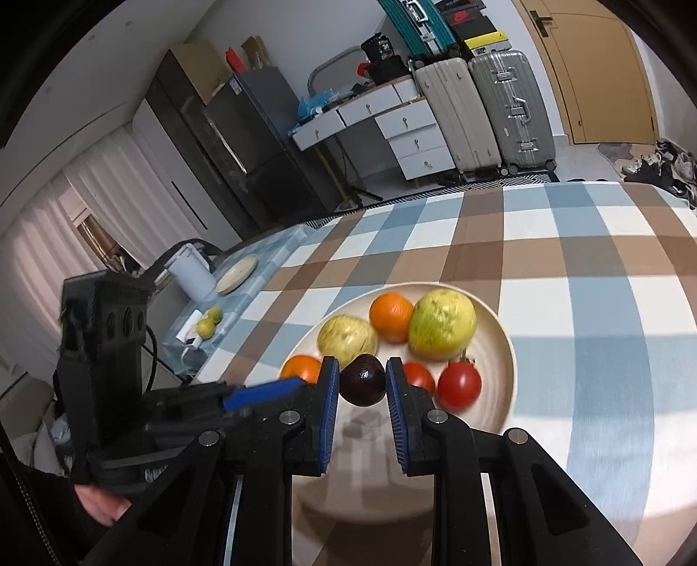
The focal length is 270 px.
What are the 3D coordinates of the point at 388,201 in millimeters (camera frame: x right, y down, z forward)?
(190, -688, 1752)

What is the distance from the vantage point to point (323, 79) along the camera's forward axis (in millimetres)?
1551

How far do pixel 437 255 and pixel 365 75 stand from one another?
71.41 inches

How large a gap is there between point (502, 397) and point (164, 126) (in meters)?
3.384

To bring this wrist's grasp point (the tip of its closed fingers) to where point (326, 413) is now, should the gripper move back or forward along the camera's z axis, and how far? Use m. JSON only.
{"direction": "back", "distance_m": 0.047}

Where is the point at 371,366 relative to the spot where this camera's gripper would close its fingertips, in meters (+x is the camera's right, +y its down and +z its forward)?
(0.004, -0.005, -0.001)

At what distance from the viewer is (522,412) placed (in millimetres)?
138

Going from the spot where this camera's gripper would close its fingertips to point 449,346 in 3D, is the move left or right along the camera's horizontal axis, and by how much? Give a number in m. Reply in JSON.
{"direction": "right", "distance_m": 0.058}

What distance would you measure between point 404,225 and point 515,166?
1.369m

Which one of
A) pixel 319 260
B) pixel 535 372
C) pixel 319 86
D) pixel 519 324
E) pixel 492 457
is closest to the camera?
pixel 492 457

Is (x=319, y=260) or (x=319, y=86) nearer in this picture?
(x=319, y=260)

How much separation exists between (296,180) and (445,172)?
1111 millimetres

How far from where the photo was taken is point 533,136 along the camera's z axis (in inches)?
40.64

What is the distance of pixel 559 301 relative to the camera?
0.176m

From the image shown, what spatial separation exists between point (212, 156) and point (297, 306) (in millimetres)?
2558

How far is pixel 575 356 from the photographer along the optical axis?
0.459ft

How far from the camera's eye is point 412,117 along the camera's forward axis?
1.278m

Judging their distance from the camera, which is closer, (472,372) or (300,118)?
(472,372)

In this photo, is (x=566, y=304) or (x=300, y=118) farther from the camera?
(x=300, y=118)

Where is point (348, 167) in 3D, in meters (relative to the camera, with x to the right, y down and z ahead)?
(-0.107, -1.141, 2.073)

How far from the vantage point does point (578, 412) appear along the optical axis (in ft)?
0.376

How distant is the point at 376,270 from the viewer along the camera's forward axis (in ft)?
1.106

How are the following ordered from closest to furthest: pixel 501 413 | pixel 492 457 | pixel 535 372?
pixel 492 457, pixel 501 413, pixel 535 372

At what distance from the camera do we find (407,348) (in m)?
0.218

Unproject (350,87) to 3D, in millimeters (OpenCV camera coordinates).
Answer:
(-74, -1581, 1509)

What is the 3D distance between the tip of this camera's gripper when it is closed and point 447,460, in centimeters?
7.5

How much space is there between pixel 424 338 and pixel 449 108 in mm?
1541
